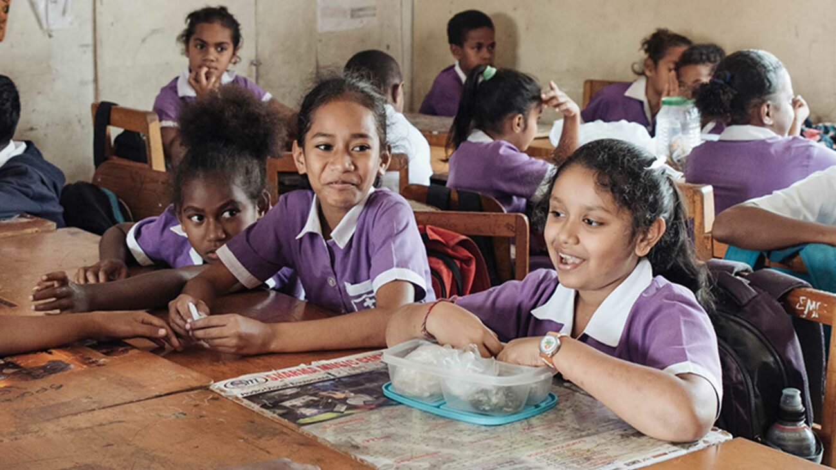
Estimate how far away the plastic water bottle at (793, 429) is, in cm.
155.3
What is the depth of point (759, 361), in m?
1.599
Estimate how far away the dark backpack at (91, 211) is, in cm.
331.2
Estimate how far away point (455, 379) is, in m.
1.315
